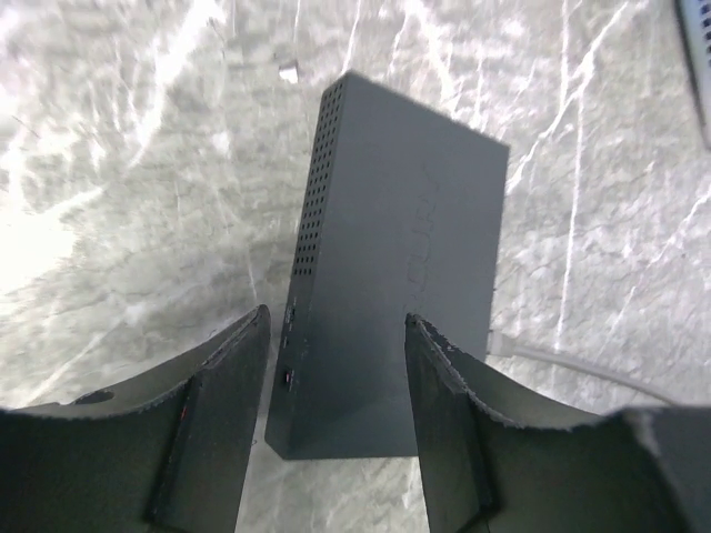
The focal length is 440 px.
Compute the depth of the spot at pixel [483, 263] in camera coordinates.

Roughly 21.5 cm

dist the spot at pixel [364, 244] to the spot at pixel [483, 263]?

Roughly 6.9 cm

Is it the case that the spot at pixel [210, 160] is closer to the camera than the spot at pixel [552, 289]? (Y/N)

Y

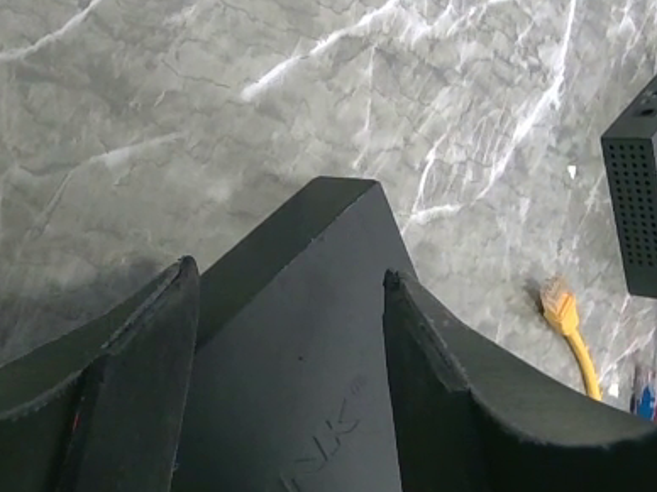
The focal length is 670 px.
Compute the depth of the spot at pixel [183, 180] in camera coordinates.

Roughly 16.8 cm

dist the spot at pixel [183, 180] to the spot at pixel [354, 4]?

Roughly 8.2 cm

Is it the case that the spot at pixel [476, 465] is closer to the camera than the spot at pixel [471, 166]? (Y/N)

Y

